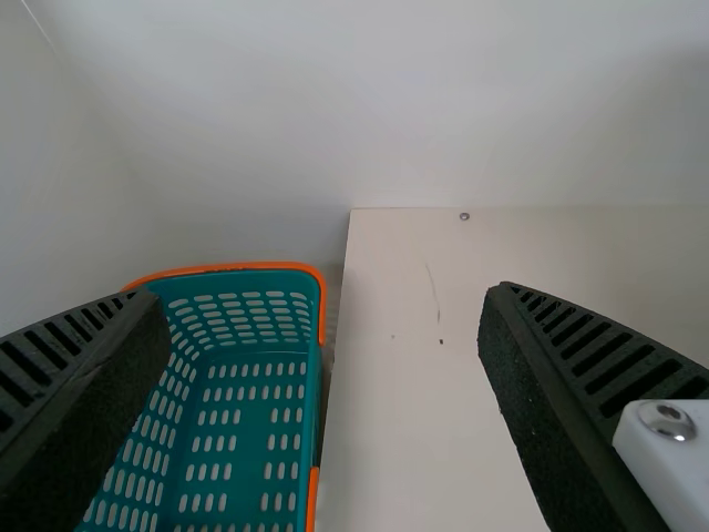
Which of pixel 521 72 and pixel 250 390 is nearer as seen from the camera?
pixel 521 72

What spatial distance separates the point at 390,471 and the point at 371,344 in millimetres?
142

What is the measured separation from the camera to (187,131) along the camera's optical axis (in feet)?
1.89

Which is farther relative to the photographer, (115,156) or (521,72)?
(115,156)

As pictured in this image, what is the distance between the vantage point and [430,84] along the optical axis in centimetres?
49.6

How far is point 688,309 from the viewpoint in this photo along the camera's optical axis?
0.51 meters

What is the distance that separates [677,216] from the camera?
0.60m

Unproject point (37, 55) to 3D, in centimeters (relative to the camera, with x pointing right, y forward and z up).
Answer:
(-36.0, 48.5, 23.0)

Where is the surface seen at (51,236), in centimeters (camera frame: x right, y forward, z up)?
(-36.5, 51.5, 2.7)

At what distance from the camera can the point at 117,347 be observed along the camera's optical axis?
0.09 m

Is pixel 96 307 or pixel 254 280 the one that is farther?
pixel 254 280

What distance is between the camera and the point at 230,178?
2.063 feet

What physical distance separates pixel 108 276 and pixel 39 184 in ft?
0.52

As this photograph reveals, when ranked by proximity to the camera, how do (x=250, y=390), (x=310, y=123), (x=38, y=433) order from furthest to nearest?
(x=250, y=390) → (x=310, y=123) → (x=38, y=433)

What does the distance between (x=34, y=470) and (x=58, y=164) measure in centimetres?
56.8

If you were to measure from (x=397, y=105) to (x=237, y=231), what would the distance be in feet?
1.12

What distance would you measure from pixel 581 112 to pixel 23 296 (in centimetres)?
67.5

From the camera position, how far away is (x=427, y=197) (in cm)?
61.9

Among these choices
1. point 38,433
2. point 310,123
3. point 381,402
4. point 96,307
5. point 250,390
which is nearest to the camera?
point 38,433

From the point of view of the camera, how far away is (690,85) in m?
0.47

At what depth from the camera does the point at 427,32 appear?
453 millimetres

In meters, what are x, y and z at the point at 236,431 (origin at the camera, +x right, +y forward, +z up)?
(-0.173, 0.631, -0.253)

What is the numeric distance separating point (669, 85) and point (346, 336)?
1.504 ft
